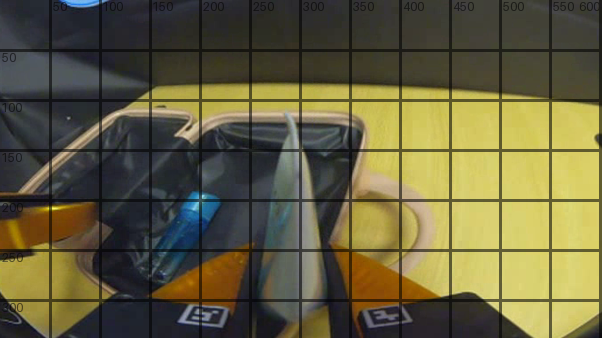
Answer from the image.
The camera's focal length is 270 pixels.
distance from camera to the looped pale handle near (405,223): 9.5 in.
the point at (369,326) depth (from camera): 2.5 in.
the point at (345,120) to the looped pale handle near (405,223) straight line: 5.3 in.
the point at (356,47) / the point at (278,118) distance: 7.9 in.
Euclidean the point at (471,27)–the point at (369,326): 16.3 in.
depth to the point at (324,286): 4.1 in.
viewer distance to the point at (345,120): 11.0 in.
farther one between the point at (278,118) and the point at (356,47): The point at (356,47).
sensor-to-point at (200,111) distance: 20.0 in.
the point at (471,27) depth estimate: 10.4 in.
